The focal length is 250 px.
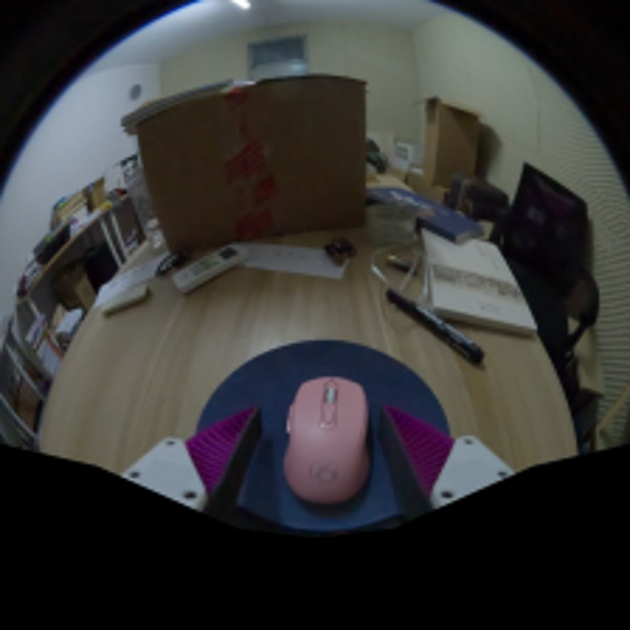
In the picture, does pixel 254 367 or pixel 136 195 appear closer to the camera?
pixel 254 367

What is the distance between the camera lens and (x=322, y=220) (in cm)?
45.2

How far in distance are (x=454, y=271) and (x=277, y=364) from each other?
0.285 meters

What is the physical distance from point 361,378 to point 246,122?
0.412 meters

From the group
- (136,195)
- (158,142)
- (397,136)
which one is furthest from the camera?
(397,136)

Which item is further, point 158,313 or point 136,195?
point 136,195

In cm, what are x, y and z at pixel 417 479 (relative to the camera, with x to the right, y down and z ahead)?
(3.9, 6.3, 7.2)

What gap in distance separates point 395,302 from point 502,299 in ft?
0.562

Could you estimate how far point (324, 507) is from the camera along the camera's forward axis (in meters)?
0.142

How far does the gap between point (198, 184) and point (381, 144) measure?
3197mm

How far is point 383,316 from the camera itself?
294mm

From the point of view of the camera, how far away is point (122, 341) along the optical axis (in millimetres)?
285

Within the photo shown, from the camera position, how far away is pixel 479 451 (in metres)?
0.077

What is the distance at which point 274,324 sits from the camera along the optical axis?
0.293 m

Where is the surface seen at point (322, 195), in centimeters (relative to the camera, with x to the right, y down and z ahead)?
(1.2, -21.8, 41.5)

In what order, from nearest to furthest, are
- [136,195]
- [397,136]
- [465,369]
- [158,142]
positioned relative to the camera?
[465,369], [158,142], [136,195], [397,136]

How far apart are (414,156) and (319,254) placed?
121.94 inches

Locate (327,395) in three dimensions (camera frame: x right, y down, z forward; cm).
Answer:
(0.9, 6.3, 18.5)

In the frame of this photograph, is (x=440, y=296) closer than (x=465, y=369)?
No

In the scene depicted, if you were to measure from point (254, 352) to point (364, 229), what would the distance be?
1.098ft

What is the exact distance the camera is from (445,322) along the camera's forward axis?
256 millimetres

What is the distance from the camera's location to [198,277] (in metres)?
0.353

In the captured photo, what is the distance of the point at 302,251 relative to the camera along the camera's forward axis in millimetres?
413
